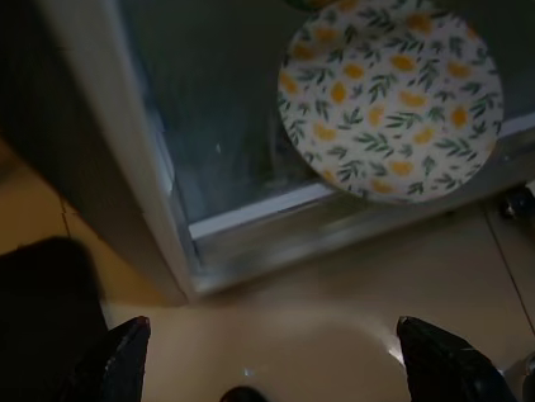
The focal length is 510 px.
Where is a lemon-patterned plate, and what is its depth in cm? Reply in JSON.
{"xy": [391, 95], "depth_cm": 33.0}
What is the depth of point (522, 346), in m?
0.597
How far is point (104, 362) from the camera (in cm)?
8.4
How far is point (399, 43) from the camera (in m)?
0.334
